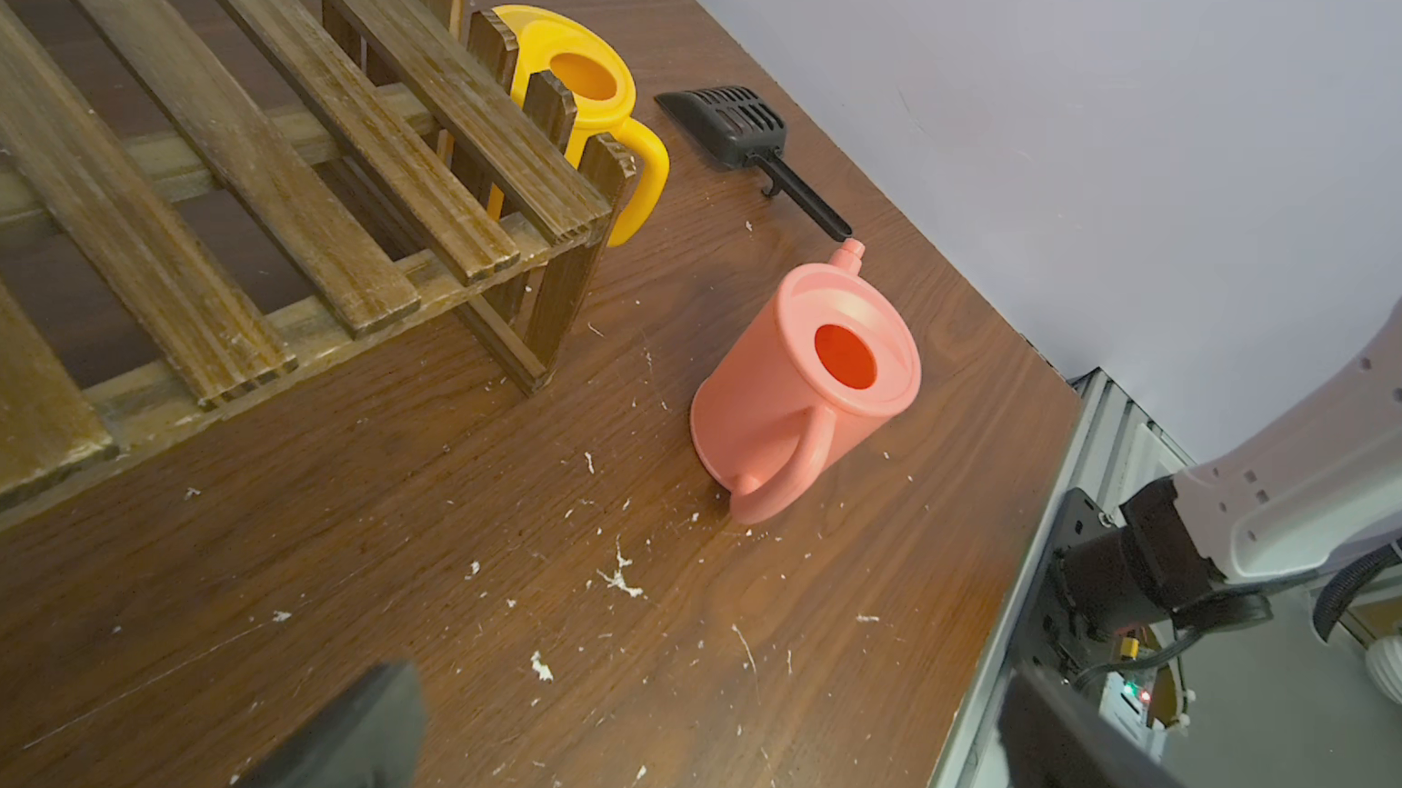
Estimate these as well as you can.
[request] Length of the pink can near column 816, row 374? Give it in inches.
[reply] 5.9 inches
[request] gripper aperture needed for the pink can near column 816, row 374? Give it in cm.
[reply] 8.6 centimetres
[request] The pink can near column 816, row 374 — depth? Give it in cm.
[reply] 32.0 centimetres
